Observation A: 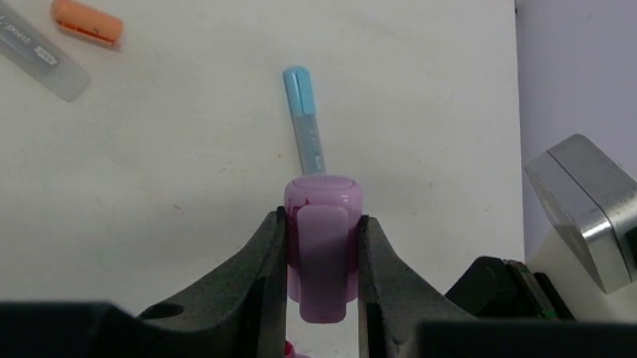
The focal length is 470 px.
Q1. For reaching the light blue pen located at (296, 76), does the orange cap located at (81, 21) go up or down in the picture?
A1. down

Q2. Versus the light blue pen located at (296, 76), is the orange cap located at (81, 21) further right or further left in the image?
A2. left

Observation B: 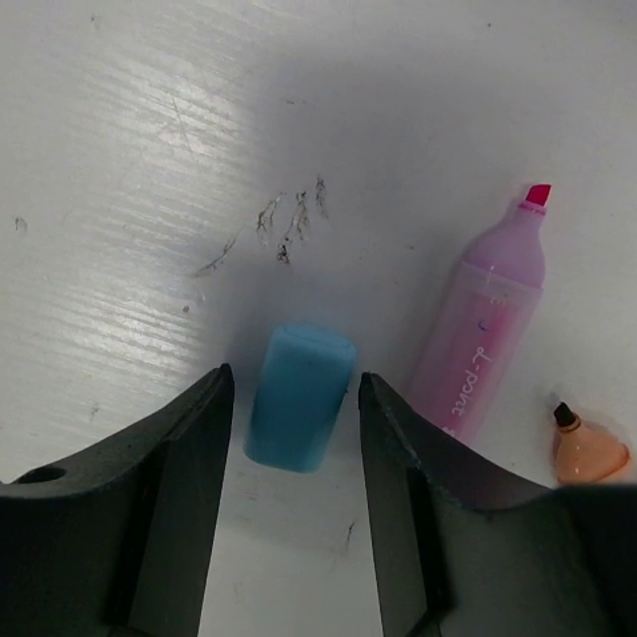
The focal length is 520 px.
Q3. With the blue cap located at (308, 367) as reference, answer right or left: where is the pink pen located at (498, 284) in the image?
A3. right

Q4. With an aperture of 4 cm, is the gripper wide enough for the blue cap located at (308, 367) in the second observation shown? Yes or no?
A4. yes

